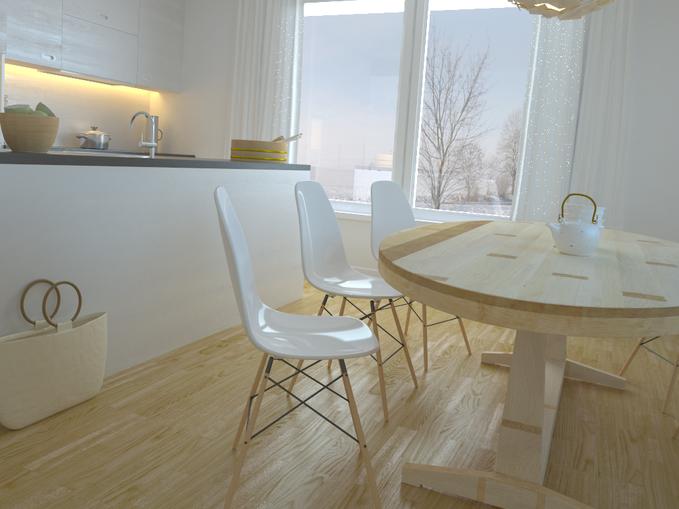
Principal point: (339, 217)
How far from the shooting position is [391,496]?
69.8 inches

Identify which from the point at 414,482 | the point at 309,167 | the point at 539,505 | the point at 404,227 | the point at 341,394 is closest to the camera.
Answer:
the point at 539,505

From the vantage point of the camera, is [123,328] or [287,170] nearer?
[123,328]

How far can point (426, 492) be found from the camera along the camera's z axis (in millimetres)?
1806

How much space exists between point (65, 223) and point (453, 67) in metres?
3.42

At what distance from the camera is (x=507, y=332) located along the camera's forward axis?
12.0ft

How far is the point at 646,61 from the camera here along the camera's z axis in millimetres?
4117

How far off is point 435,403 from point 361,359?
581 mm

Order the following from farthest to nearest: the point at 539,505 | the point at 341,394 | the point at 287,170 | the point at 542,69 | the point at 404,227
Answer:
the point at 542,69
the point at 287,170
the point at 404,227
the point at 341,394
the point at 539,505

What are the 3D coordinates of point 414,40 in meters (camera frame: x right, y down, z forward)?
(0.62, -1.46, 4.84)

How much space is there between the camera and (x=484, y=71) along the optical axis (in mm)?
4662

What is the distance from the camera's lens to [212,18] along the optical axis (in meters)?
5.57

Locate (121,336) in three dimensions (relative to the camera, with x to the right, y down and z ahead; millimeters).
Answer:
(-965, 525, 2591)

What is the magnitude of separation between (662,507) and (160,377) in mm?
1946

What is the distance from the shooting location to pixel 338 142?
522cm

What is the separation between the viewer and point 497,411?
8.03ft

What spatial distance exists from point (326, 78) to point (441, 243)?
345 cm

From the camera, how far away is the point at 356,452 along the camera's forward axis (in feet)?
6.63

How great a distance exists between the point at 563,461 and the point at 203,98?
15.2 feet

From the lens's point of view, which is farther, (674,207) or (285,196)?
(674,207)

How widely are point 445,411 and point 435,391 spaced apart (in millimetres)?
215

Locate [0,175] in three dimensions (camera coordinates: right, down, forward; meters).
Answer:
(-1.15, -0.14, 2.00)

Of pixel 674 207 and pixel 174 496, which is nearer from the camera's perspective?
pixel 174 496
